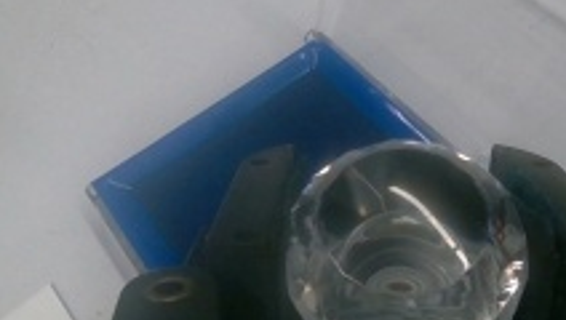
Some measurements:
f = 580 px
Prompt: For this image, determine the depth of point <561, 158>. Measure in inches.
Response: About 6.5 in from the camera.

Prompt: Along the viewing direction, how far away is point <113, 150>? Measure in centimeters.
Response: About 19.7 cm.

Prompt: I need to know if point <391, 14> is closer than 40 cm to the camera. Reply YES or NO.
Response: YES

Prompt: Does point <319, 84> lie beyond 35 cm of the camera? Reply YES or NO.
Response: NO

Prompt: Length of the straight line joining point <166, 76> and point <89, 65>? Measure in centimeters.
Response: About 3.2 cm, straight-line.

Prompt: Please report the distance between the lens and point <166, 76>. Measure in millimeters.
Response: Roughly 212 mm.

